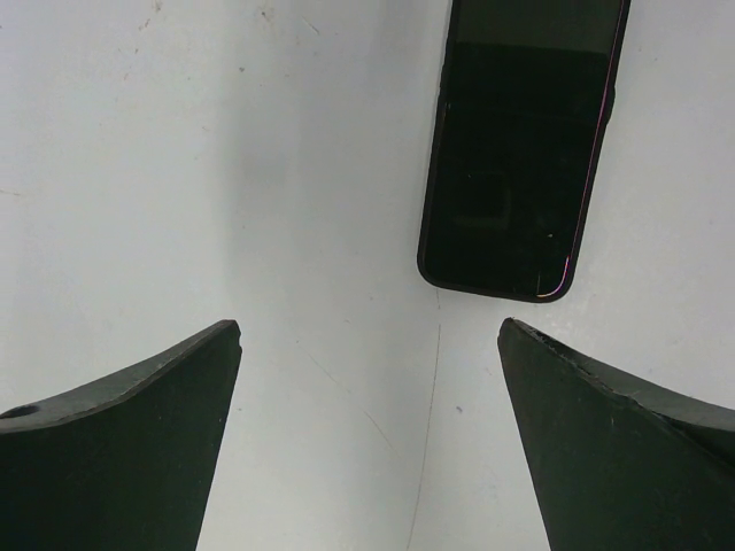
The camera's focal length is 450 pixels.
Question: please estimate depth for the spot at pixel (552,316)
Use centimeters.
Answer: The camera is 23.1 centimeters from the spot at pixel (552,316).

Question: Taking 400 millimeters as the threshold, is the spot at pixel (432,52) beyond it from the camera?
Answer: no

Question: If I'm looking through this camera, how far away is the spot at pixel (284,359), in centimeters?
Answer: Looks like 26.8 centimeters.

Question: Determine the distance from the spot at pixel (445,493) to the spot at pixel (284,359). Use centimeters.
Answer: 12.2 centimeters

